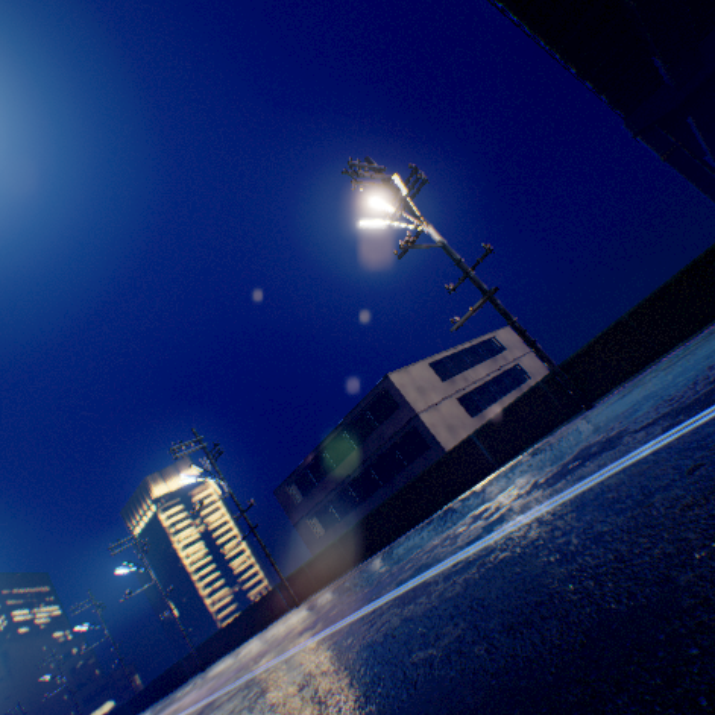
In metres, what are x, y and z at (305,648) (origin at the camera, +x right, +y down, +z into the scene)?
(-0.94, 5.39, 9.15)

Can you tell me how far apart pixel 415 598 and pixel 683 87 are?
46279 millimetres

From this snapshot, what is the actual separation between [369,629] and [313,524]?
32068 mm

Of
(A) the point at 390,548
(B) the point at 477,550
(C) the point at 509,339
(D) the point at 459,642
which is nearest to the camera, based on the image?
(D) the point at 459,642

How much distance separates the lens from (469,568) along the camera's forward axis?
588cm

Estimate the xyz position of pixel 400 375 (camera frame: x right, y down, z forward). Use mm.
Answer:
(2709, 1085, 30301)

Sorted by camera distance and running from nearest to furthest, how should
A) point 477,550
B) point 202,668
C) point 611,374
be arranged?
point 477,550 → point 611,374 → point 202,668

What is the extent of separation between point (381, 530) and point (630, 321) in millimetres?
11477

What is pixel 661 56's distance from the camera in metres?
29.8

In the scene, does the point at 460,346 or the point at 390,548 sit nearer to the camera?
the point at 390,548

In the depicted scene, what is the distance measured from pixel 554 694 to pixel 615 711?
446 millimetres

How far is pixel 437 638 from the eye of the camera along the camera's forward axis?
14.3 ft

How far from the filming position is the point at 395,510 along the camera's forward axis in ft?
58.5

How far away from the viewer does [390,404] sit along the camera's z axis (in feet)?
101

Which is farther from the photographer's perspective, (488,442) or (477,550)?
(488,442)

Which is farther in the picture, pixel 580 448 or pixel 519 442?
pixel 519 442

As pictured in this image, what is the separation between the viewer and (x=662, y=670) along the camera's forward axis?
6.53 feet

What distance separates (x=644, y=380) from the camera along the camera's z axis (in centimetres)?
1028

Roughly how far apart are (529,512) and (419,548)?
16.5 ft

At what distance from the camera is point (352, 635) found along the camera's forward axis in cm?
719

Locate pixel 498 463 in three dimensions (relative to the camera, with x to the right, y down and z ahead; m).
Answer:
(4.33, 3.21, 14.84)

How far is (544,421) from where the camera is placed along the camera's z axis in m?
13.7

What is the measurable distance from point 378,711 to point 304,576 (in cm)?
1970
